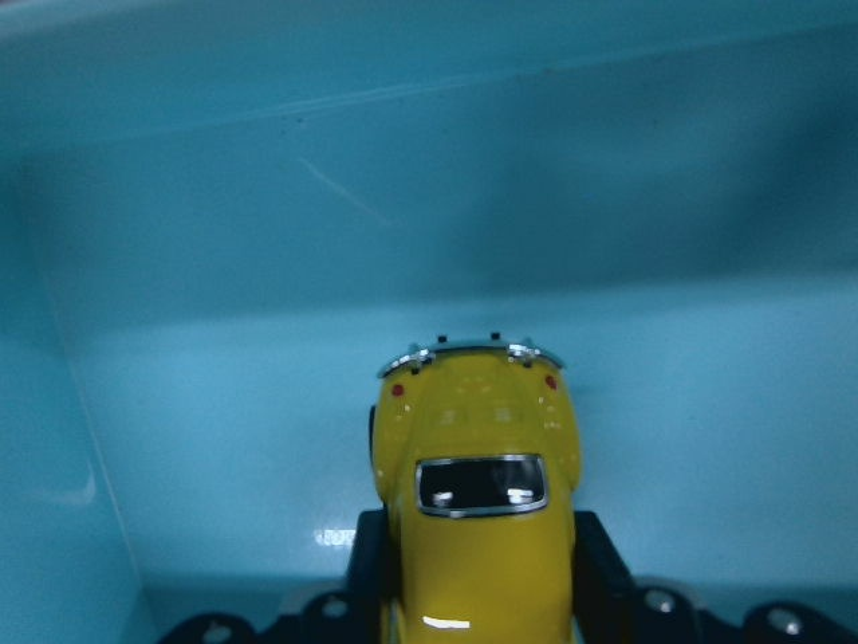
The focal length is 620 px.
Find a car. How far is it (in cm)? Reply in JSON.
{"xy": [475, 450], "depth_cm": 12.2}
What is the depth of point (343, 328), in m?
0.193
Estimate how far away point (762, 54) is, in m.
0.150
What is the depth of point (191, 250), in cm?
19.6
